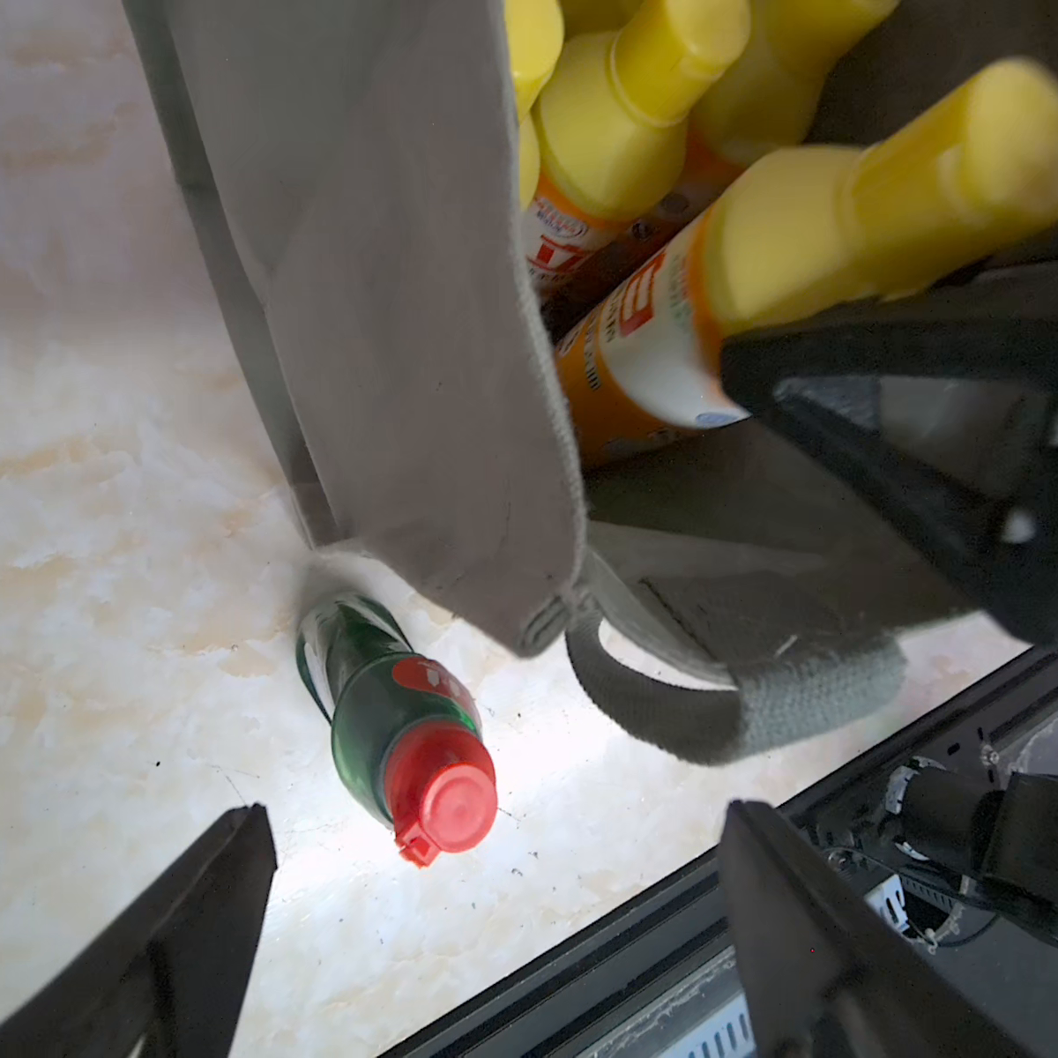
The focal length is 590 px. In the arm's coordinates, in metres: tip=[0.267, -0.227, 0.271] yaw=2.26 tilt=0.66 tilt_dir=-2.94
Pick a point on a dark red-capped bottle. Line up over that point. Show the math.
Dark red-capped bottle: pixel (402, 732)
Going straight down, the gripper lands at: (397, 725)
Error right in the image: about 0.001 m
Error up in the image: about -0.002 m
Image right, in the arm's axes = (cos(yaw), sin(yaw)) = (cos(2.26), sin(2.26)) = (-0.636, 0.772)
Image up, in the arm's axes = (-sin(yaw), cos(yaw)) = (-0.772, -0.636)
Move = error right * image right + error up * image up = 0.001 * (-0.636, 0.772) + (-0.002) * (-0.772, -0.636) = (0.001, 0.002) m
Goal = tip + move = (0.267, -0.227) + (0.001, 0.002) = (0.268, -0.225) m
Distance to move = sqrt(0.001^2 + 0.002^2) = 0.002 m
Lined up before the move (within 0.02 m)? 0.002 < 0.02, so yes
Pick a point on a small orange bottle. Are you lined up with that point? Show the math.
Small orange bottle: pixel (856, 200)
Going straight down, the gripper lands at: (397, 725)
Error right in the image: about 0.074 m
Error up in the image: about 0.110 m
Image right, in the arm's axes = (cos(yaw), sin(yaw)) = (cos(2.26), sin(2.26)) = (-0.636, 0.772)
Image up, in the arm's axes = (-sin(yaw), cos(yaw)) = (-0.772, -0.636)
Move = error right * image right + error up * image up = 0.074 * (-0.636, 0.772) + 0.110 * (-0.772, -0.636) = (-0.132, -0.013) m
Goal = tip + move = (0.267, -0.227) + (-0.132, -0.013) = (0.135, -0.240) m
Distance to move = sqrt((-0.132)^2 + (-0.013)^2) = 0.133 m
Lined up (within 0.02 m)? 0.133 >= 0.02, so no
